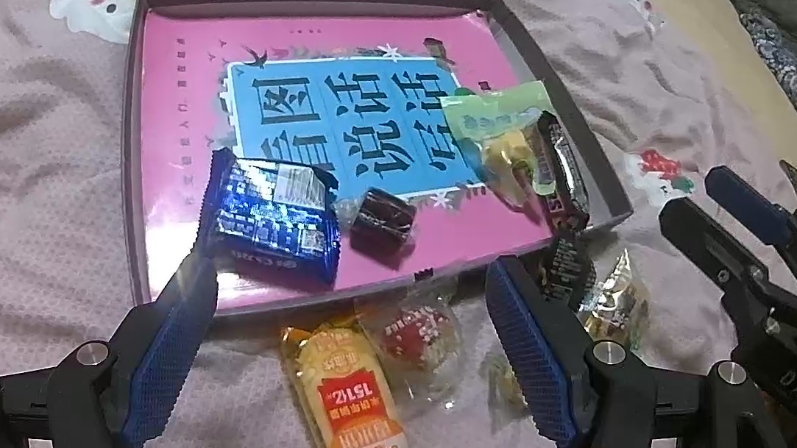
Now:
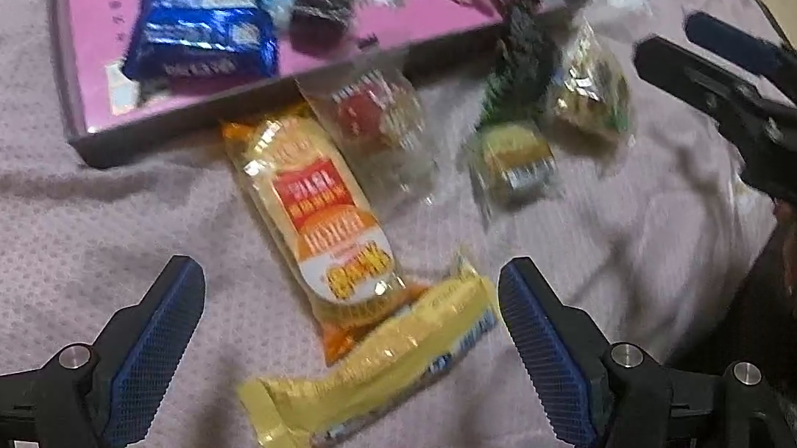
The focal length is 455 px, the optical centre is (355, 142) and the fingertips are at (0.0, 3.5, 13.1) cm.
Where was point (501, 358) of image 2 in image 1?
out of view
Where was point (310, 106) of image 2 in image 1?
[361, 326]
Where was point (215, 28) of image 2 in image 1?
[283, 227]
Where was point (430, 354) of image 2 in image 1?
out of view
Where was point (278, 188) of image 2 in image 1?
[322, 392]
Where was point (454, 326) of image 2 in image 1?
out of view
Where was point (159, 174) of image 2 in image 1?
[217, 359]
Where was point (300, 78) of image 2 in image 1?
[358, 300]
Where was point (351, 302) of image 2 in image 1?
out of view
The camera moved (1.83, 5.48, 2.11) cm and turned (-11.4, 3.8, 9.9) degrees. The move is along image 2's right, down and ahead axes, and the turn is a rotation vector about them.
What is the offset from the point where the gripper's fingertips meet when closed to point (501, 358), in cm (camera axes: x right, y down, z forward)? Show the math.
Match in image 1: out of view, so can't triangulate
Estimated depth ≈ 16.7 cm
Right of the camera ≈ 6.0 cm
Down from the camera ≈ 9.0 cm
From the fingertips = (right, down, depth) - fingertips = (6.0, 9.0, 16.7) - (0.0, 3.5, 13.1) = (6.0, 5.5, 3.6) cm
Is that point where the fingertips would close? no
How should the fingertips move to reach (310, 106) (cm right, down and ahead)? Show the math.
Match in image 1: (361, 326)
Lens distortion: too large to triangulate
Estimated depth ≈ 17.1 cm
Right of the camera = (x - centre x) × depth / focal length = (310 - 355) × 17.1 / 455 = -1.7 cm
Down from the camera = (y - centre y) × depth / focal length = (106 - 142) × 17.1 / 455 = -1.4 cm
From the fingertips = (right, down, depth) - fingertips = (-1.7, -1.4, 17.1) - (0.0, 3.5, 13.1) = (-1.7, -4.9, 4.0) cm
Is that point where the fingertips would close? no
